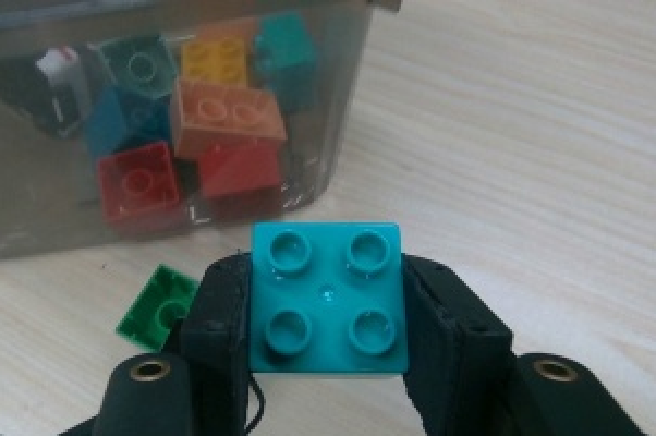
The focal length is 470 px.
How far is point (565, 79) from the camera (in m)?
0.249
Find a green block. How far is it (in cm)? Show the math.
Location: (162, 304)
Edges: (135, 343), (182, 275)
Apparent span = √((182 − 135)² + (343 − 275)²) = 83 px
Physical span ≈ 3.1 cm
Distance from the camera = focal length × physical span / apparent span = 470 × 3.1 / 83 = 17.6 cm
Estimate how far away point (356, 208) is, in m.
0.221
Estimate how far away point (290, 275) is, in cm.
9.7
